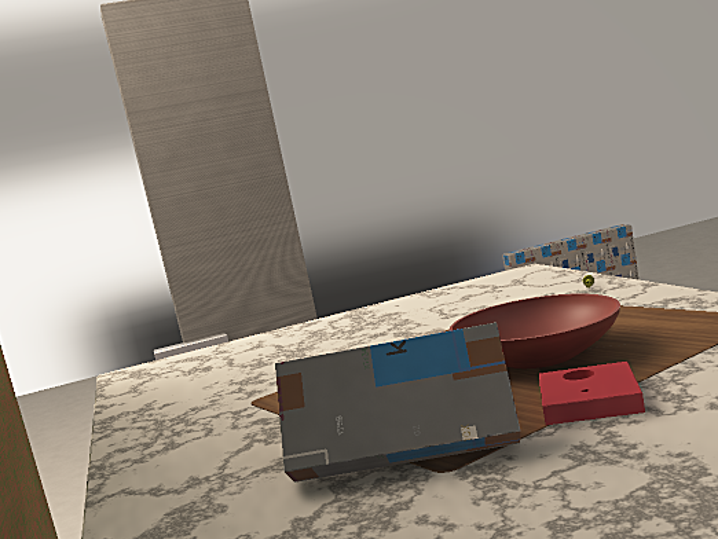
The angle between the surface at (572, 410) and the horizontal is 89°.
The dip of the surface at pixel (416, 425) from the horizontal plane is 53°.
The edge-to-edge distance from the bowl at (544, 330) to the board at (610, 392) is 2.8 cm.
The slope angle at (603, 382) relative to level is 0°.
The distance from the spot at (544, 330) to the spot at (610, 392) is 21.8 cm.
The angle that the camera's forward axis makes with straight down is 82°.
